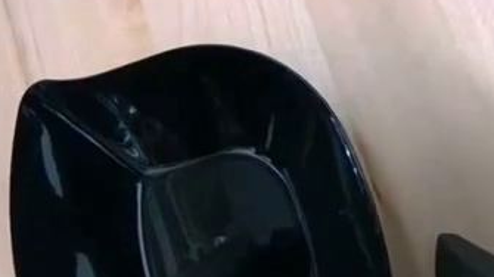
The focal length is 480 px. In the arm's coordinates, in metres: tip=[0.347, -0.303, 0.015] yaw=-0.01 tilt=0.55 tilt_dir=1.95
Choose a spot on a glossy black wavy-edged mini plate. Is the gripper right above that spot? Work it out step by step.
Glossy black wavy-edged mini plate: pixel (211, 106)
Where the gripper would land: (352, 261)
Gap right in the picture ≈ -0.030 m
Gap up in the picture ≈ 0.036 m
Picture right, in the arm's axes = (cos(yaw), sin(yaw)) = (cos(-0.01), sin(-0.01)) = (1.000, -0.010)
Picture up, in the arm's axes = (-sin(yaw), cos(yaw)) = (0.010, 1.000)
Move = gap right × picture right + gap up × picture up = -0.030 × (1.000, -0.010) + 0.036 × (0.010, 1.000) = (-0.030, 0.036) m
Target = tip + move = (0.347, -0.303) + (-0.030, 0.036) = (0.317, -0.267) m
Length of the move = √((-0.030)² + 0.036²) = 0.047 m
Lined up (within 0.02 m)? 0.047 ≥ 0.02, so no
